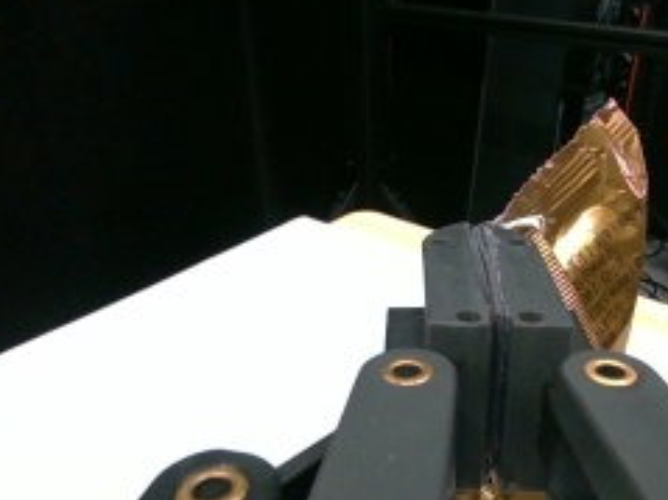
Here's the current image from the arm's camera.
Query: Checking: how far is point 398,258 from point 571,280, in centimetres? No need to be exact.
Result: The distance is about 39cm.
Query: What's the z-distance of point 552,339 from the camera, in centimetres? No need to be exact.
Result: It's about 8cm away.
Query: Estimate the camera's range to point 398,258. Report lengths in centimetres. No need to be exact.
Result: Its depth is about 50cm.
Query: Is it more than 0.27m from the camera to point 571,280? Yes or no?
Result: no
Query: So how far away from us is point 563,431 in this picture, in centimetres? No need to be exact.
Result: 7cm, roughly.
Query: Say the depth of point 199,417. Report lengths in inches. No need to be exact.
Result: That's 14in.
